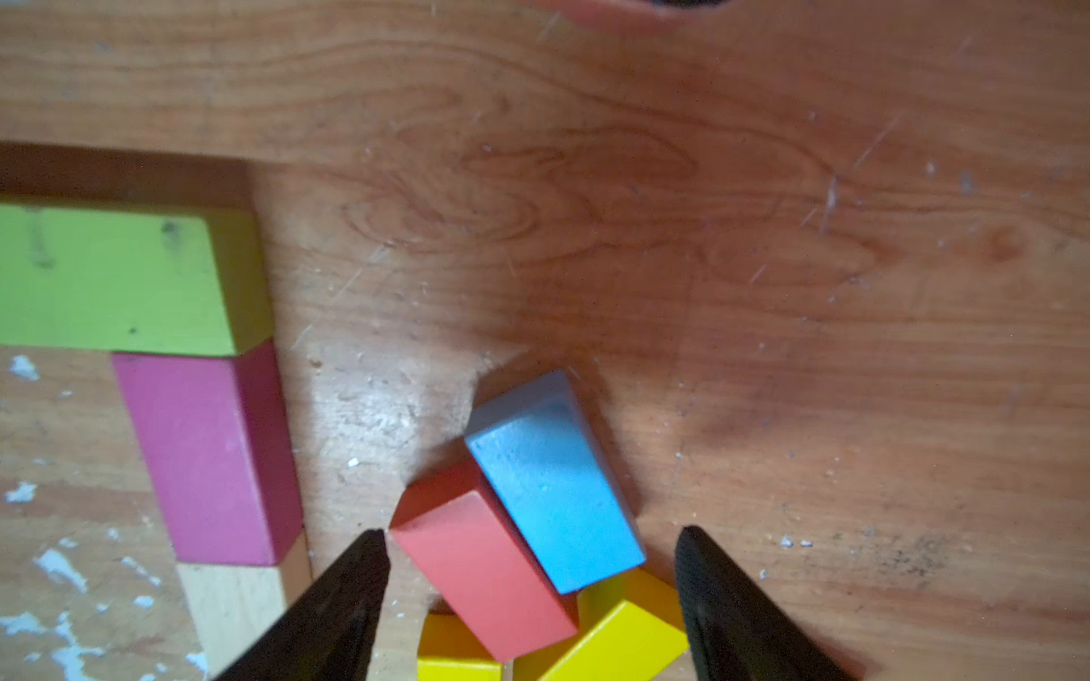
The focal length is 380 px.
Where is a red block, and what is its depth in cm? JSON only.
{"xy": [452, 528], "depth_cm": 10.6}
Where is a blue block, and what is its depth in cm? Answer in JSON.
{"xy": [531, 443], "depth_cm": 9.8}
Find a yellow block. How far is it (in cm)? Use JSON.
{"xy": [630, 642], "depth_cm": 12.1}
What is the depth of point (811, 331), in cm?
10.4
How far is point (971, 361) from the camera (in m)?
0.107
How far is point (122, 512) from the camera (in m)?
0.123
